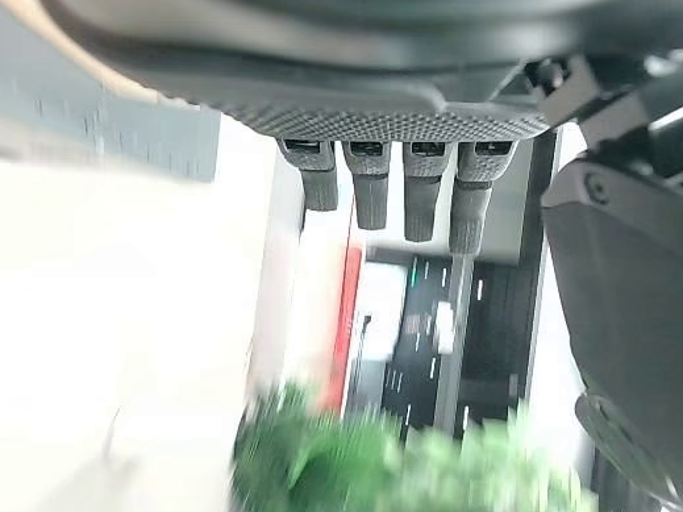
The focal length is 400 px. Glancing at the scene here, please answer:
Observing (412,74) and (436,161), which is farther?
(436,161)

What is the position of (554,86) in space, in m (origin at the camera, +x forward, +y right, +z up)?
(0.055, 0.031, 0.024)

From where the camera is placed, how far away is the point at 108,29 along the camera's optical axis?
0.06 metres

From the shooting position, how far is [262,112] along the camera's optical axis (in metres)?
0.08

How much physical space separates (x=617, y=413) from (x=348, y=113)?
0.08m

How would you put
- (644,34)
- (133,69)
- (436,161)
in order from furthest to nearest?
(436,161) → (133,69) → (644,34)

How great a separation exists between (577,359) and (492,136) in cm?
5.1

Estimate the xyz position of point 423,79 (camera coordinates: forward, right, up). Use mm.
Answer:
(59, 12, 27)

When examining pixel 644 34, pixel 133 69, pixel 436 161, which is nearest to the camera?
pixel 644 34

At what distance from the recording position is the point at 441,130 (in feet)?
0.25

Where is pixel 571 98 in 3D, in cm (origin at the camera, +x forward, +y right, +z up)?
(5.4, 3.3, 2.3)

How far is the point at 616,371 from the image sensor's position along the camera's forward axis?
72mm

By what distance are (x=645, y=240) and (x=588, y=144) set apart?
0.02 meters

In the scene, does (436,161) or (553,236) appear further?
(436,161)

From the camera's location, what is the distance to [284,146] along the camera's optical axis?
0.12m

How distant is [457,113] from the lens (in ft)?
0.23

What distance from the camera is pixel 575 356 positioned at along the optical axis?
0.08 m

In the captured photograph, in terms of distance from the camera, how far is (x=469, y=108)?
0.216 ft

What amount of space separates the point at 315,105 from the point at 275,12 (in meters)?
0.02

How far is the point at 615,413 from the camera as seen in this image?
0.08 metres

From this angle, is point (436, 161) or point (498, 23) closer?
point (498, 23)

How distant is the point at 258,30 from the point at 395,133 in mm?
36

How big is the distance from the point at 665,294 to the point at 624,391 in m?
0.03
